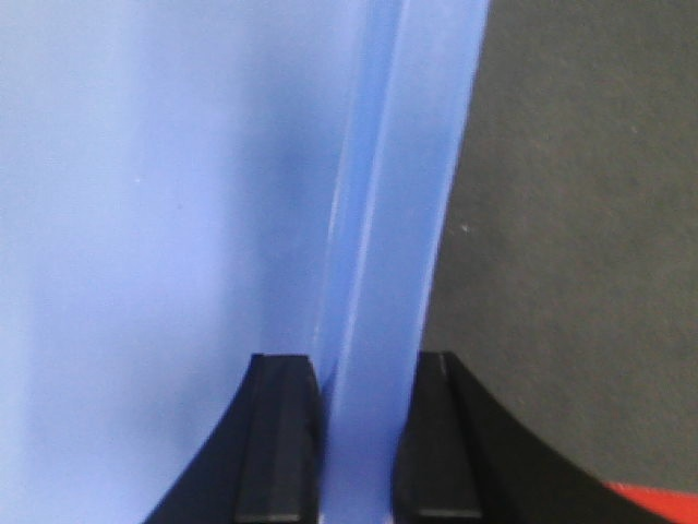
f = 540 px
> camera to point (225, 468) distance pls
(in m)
About 0.076 meters from the camera.
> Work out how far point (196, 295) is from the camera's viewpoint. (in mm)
I'd say 169 millimeters.
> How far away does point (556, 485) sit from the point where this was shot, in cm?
6.9 centimeters.
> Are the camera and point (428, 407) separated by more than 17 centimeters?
No
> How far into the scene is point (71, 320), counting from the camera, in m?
0.165 meters or so.
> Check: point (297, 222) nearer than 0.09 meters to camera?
No
